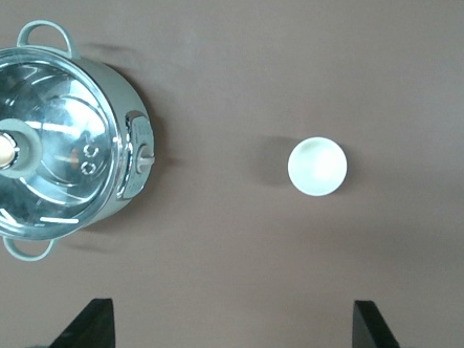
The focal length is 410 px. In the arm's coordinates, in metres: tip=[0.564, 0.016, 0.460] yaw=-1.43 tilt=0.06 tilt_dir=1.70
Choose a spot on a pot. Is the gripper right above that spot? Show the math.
Pot: pixel (32, 135)
Going straight down, the gripper lands at: (269, 182)
Offset right in the image ≈ -0.270 m
Offset up in the image ≈ 0.078 m
Image right, in the arm's axes = (cos(yaw), sin(yaw)) = (cos(-1.43), sin(-1.43)) = (0.140, -0.990)
Image up, in the arm's axes = (-sin(yaw), cos(yaw)) = (0.990, 0.140)
Move = offset right × image right + offset up × image up = -0.270 × (0.140, -0.990) + 0.078 × (0.990, 0.140) = (0.039, 0.278) m
Goal = tip + move = (0.564, 0.016) + (0.039, 0.278) = (0.603, 0.294) m
Length of the move = √(0.039² + 0.278²) = 0.281 m
Lined up (within 0.02 m)? 0.281 ≥ 0.02, so no
